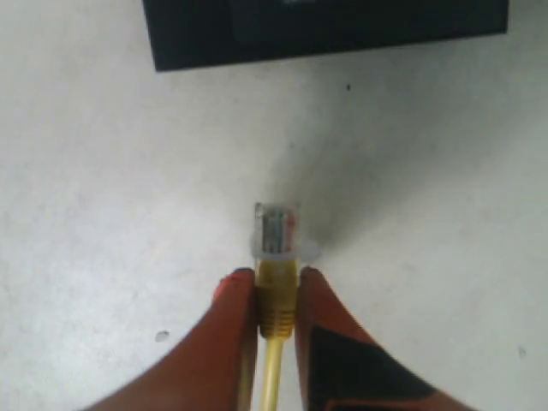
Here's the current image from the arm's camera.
* **point (474,197) camera depth:** 133 millimeters.
* **est. distance point (474,197) to point (48,163):** 131 millimeters.
* **point (48,163) depth value:** 128 millimeters.
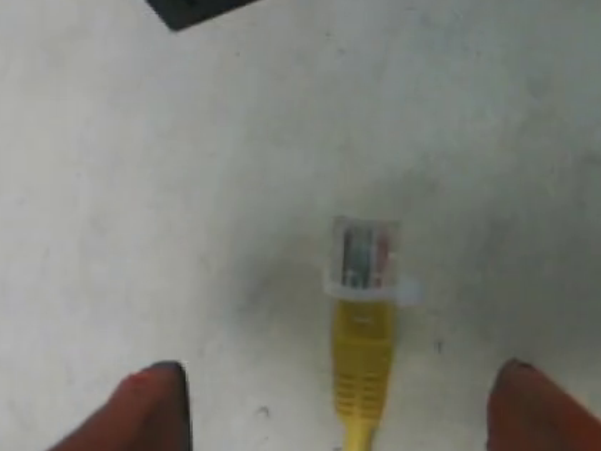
* **point (221,220) camera depth:** 158 millimeters.
* **est. distance point (346,413) to point (319,253):** 36 millimeters.
* **point (401,63) depth value:** 156 millimeters.
